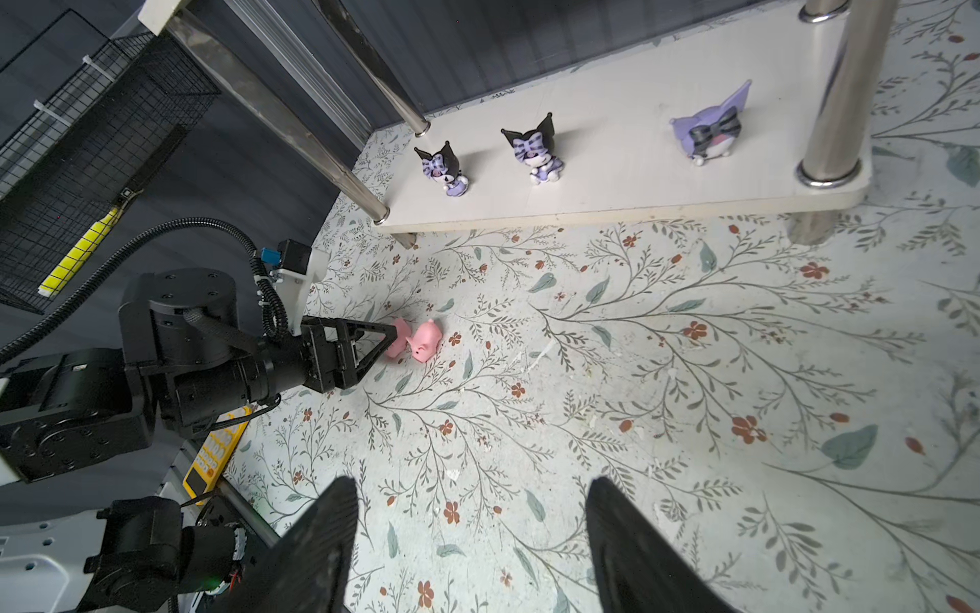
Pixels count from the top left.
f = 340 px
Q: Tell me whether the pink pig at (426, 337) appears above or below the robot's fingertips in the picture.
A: The pink pig at (426, 337) appears above the robot's fingertips in the picture.
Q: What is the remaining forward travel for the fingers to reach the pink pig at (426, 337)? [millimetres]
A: 284 mm along the approach axis.
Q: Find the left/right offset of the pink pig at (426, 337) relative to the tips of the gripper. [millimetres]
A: Close to 50 mm to the left.
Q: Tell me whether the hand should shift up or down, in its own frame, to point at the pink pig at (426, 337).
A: You'd move down.
